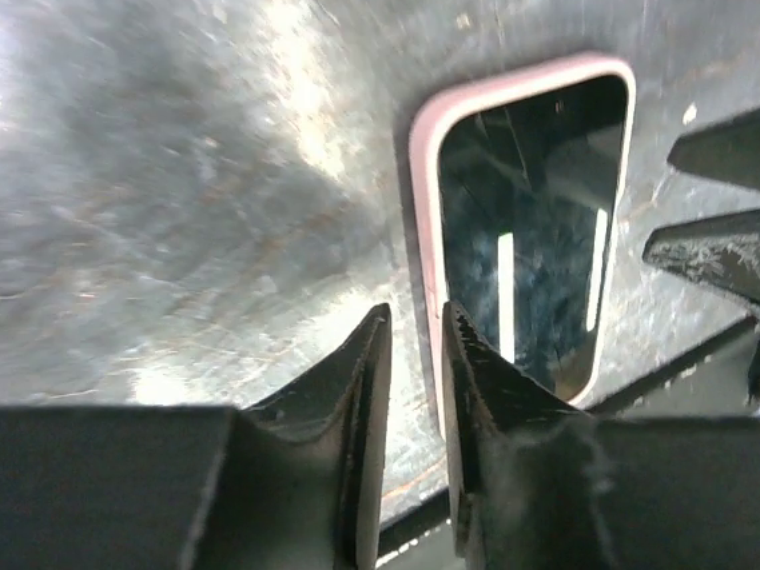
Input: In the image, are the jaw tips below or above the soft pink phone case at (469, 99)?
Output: below
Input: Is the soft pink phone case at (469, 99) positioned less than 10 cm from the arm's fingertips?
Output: yes
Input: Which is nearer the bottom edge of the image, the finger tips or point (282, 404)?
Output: point (282, 404)
